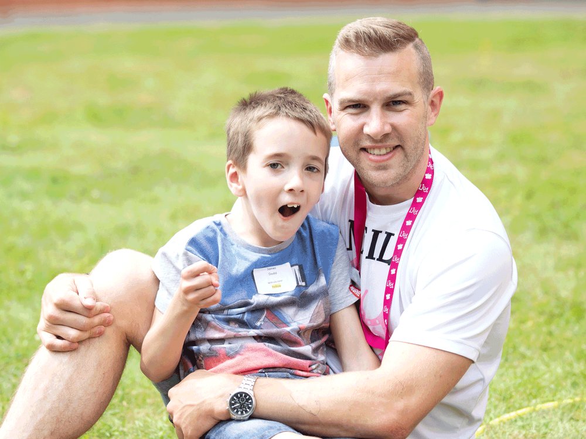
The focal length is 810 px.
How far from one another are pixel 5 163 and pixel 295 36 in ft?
42.5

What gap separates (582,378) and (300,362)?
266 centimetres

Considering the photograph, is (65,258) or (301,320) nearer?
(301,320)

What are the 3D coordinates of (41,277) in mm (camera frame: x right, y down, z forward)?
(-2163, 502, 6988)

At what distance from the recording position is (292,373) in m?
3.27

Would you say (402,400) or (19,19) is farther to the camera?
(19,19)

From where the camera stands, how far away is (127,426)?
462 centimetres

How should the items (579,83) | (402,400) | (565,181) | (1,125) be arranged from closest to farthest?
(402,400)
(565,181)
(1,125)
(579,83)

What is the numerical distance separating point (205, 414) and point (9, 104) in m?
12.6

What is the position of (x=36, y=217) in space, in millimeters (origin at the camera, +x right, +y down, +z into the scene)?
(-2747, -22, 8672)

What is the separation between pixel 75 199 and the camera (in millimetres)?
9516

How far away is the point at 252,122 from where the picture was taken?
3385 millimetres

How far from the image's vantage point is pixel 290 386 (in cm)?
314

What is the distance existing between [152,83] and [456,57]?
7274 mm

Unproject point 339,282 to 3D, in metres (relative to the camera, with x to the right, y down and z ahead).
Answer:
(0.20, 0.27, 3.48)

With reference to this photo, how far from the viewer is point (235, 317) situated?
3.29 m

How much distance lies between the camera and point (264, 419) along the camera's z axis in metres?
3.11

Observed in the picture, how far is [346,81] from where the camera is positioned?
3.51m

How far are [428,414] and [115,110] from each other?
462 inches

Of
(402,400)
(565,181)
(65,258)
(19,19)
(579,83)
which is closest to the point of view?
(402,400)

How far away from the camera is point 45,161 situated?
10898 mm

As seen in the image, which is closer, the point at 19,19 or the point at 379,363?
the point at 379,363

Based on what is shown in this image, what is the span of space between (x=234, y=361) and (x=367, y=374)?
545mm
